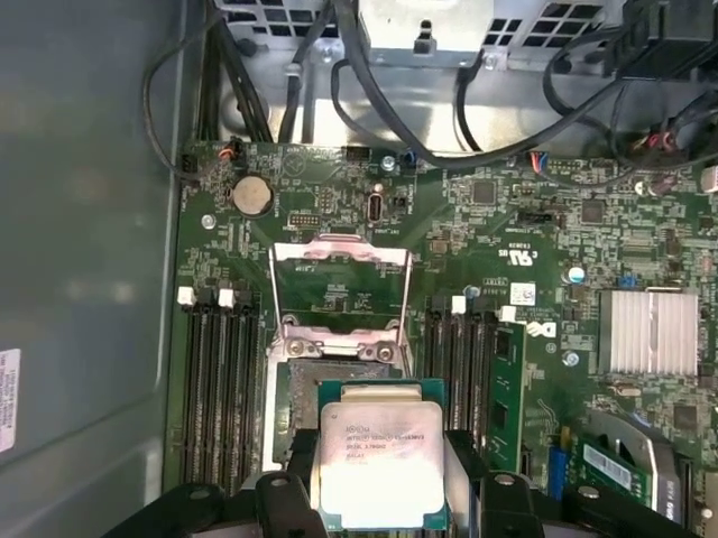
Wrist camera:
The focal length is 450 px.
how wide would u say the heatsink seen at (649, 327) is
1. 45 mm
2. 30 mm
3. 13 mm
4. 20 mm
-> 1. 45 mm
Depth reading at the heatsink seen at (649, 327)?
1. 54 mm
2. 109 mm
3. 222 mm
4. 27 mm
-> 3. 222 mm
